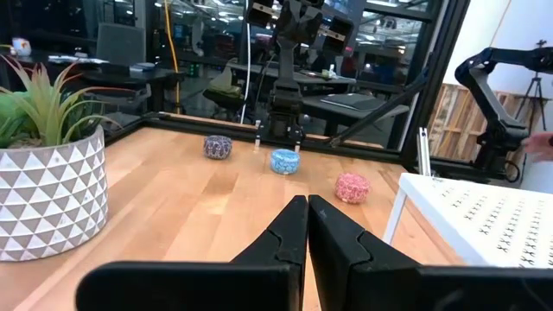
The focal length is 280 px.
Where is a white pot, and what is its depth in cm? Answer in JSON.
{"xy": [53, 176], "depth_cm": 27.4}
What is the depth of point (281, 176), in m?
0.60
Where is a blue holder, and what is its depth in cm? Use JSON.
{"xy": [285, 158], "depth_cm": 59.4}
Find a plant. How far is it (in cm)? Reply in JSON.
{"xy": [48, 108], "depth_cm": 27.5}
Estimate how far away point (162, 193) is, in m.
0.46
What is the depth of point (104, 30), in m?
2.89
